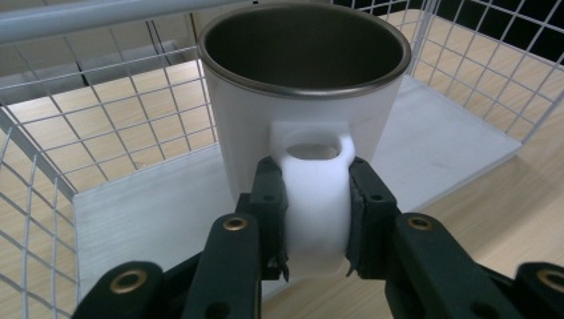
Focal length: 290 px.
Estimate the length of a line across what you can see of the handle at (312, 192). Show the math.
Physical size ≈ 4.8 cm
Edge pixels: (312, 124), (312, 275)
Size in pixels = 275 - 124 = 151 px
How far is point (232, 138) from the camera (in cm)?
12.5
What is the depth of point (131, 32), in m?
1.631
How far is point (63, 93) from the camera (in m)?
0.366
